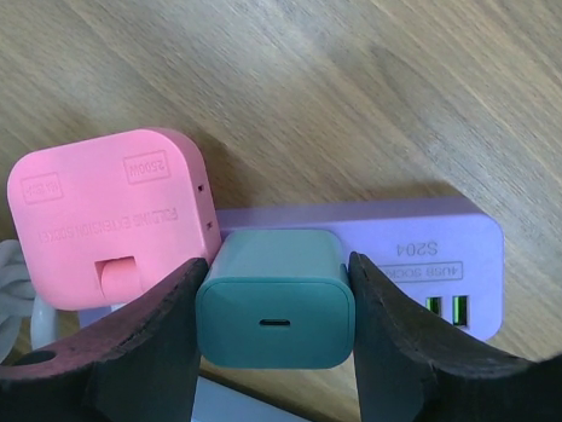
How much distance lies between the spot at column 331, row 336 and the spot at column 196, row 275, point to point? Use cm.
4 centimetres

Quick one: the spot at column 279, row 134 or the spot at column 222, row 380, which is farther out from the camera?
the spot at column 222, row 380

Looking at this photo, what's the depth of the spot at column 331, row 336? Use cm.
13 centimetres

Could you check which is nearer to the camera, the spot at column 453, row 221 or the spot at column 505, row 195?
the spot at column 453, row 221

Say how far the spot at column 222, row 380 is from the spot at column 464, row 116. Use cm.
16 centimetres

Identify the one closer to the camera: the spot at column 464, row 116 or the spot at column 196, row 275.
the spot at column 196, row 275

